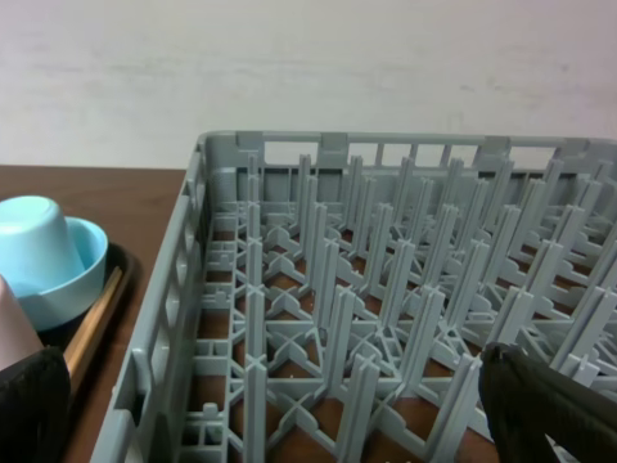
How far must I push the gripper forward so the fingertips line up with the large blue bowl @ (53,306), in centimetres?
About 18.6 cm.
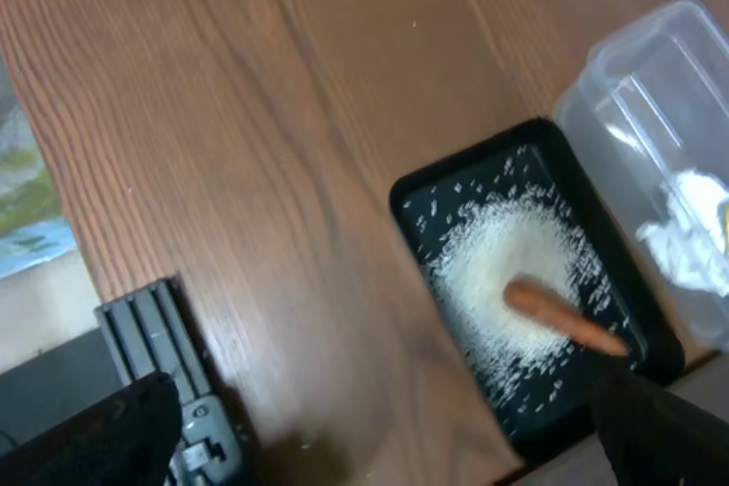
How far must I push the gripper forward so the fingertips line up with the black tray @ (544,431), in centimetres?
About 22.0 cm.
